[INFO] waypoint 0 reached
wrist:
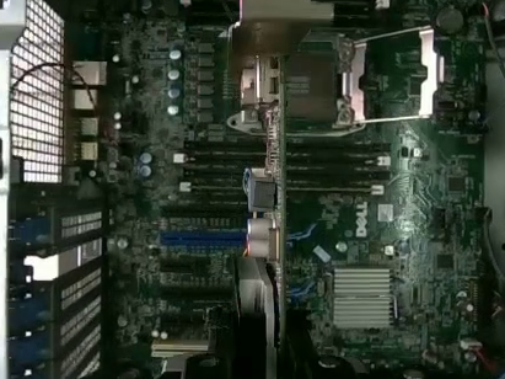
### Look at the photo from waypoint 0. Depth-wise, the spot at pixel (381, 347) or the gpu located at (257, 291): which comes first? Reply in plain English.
Pretty sure it's the gpu located at (257, 291).

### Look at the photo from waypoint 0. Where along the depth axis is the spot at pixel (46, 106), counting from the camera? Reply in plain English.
Depth: 292 mm.

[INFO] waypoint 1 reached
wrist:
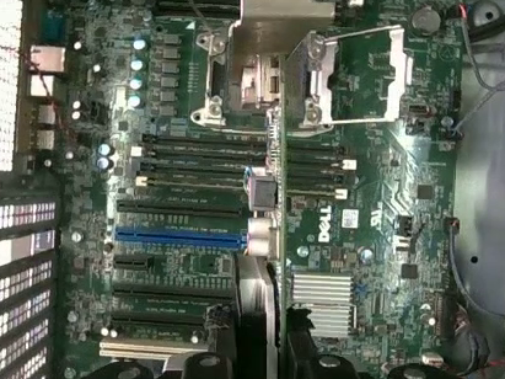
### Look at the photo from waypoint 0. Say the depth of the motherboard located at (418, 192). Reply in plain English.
Maybe 369 mm.

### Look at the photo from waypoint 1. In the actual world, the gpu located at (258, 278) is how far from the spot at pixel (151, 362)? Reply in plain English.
Around 232 mm.

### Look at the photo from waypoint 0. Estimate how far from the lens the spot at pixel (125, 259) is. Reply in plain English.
It's about 364 mm away.

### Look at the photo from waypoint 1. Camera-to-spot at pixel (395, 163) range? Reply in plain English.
Maybe 355 mm.

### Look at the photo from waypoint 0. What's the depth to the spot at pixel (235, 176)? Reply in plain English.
Roughly 363 mm from the viewpoint.

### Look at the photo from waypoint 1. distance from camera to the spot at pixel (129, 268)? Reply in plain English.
Depth: 342 mm.

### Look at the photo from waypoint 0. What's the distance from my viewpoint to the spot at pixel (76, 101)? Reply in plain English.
Approximately 332 mm.

